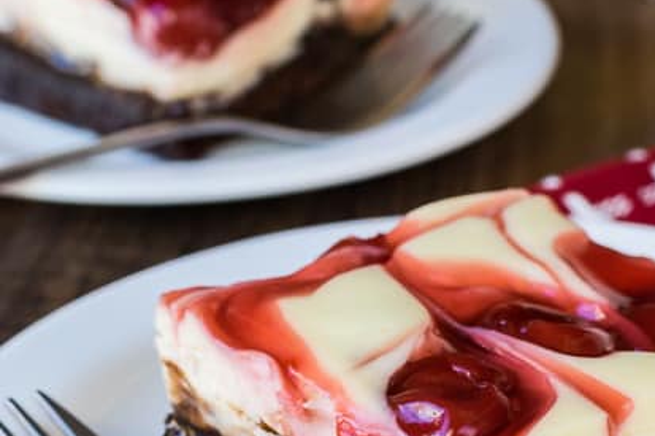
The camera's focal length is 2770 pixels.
I want to know how far the spot at (180,100) is from the red cherry near (549,328). Reply in plain English. Answer: Straight line: 15.6 cm.
the spot at (237,62) further from lens than the red cherry near (549,328)
Return a boolean. Answer: true
Could you check if the spot at (180,100) is closer to the camera than 110 cm? Return a boolean. Answer: true
100 cm: is the spot at (246,46) farther than that from the camera? Return a boolean. Answer: false
From the camera, how far is the spot at (490,303)? Reply in plain English. Answer: Approximately 39.3 cm.
